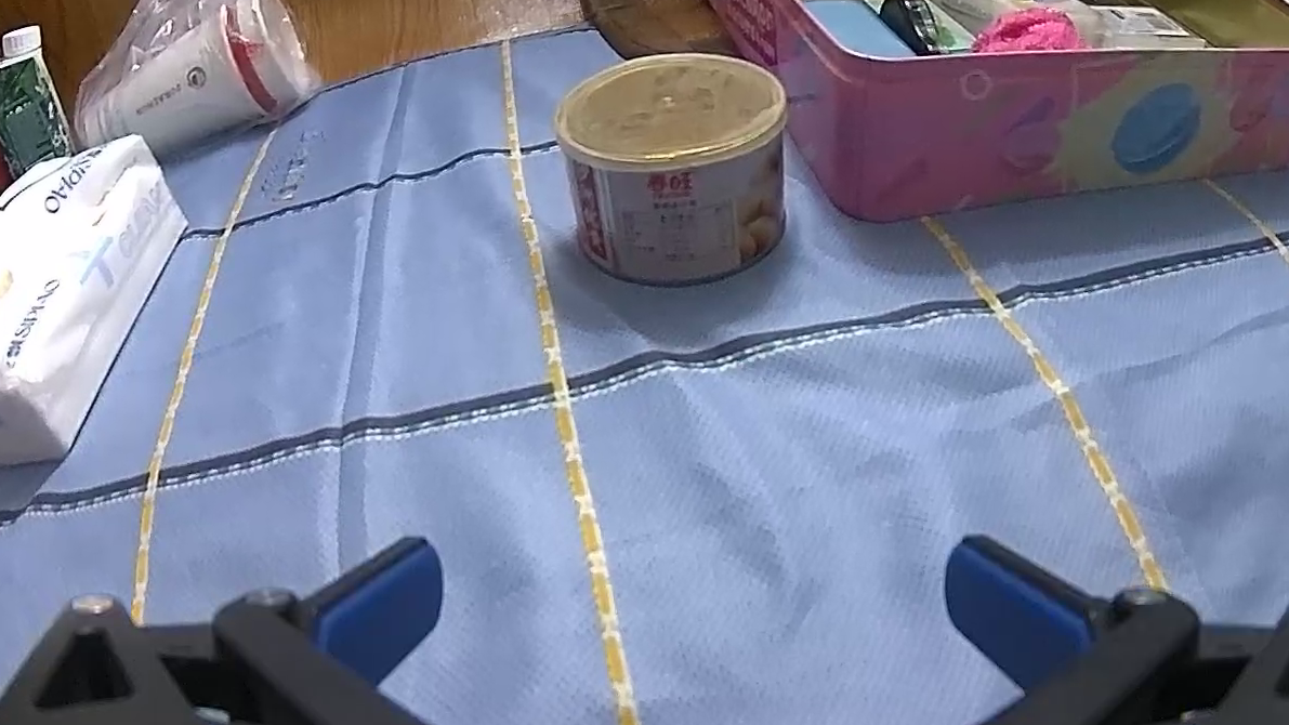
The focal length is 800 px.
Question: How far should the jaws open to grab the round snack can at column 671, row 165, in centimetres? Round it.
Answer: 7cm

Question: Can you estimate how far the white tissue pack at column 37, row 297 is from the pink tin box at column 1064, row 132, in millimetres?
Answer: 418mm

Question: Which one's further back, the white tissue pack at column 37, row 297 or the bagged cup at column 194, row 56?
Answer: the bagged cup

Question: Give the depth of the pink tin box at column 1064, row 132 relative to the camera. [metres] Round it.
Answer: 0.29m

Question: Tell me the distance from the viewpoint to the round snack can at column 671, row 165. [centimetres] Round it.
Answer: 25cm

